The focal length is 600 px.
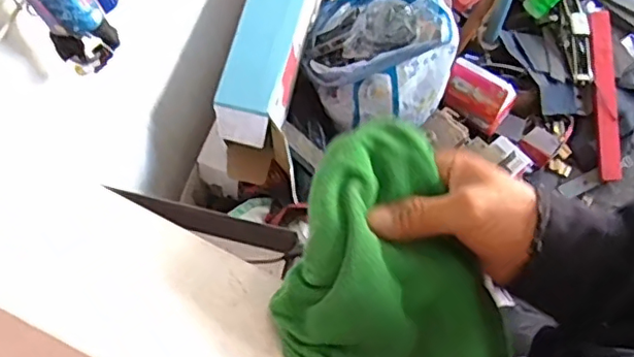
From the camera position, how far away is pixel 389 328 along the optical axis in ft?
1.119

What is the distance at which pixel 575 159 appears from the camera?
1480 millimetres

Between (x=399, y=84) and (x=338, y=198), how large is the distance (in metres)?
0.784

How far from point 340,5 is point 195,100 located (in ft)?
1.145

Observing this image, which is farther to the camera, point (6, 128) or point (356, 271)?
point (6, 128)

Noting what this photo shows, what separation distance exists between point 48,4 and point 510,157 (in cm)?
98.8

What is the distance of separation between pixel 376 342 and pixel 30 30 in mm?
569

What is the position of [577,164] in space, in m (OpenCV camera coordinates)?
(0.671, -0.036, 1.480)

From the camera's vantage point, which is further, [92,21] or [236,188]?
[236,188]

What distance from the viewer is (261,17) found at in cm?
101.4

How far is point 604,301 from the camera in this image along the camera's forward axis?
13.73 inches

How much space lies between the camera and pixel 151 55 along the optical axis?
969mm

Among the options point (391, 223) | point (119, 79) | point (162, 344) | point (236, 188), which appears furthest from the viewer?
point (236, 188)

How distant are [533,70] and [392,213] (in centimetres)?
119.4

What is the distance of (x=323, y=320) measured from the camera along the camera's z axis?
33.1 centimetres

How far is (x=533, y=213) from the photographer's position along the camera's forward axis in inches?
13.48

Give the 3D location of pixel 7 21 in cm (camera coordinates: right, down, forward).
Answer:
(-31.6, -16.3, 64.7)

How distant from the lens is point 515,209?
34.4cm

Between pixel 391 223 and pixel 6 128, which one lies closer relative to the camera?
pixel 391 223

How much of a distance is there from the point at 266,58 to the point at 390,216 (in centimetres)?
69.4

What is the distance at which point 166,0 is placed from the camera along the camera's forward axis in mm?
959

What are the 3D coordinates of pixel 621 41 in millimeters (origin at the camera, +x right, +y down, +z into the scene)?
(803, -360, 1509)

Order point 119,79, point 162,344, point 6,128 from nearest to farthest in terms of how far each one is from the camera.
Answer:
point 162,344, point 6,128, point 119,79
